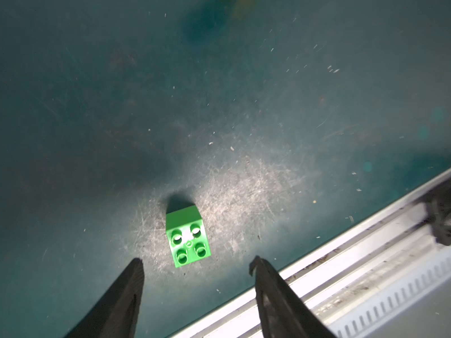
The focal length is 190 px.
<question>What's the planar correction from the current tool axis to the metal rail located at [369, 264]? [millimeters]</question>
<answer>The gripper should go 206 mm to the right and 115 mm down.</answer>
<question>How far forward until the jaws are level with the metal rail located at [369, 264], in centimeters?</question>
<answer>Still 9.0 cm.</answer>
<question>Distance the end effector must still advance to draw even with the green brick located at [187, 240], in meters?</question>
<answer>Approximately 0.048 m.</answer>
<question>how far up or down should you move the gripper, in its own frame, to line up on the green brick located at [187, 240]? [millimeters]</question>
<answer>It's 31 mm down.</answer>
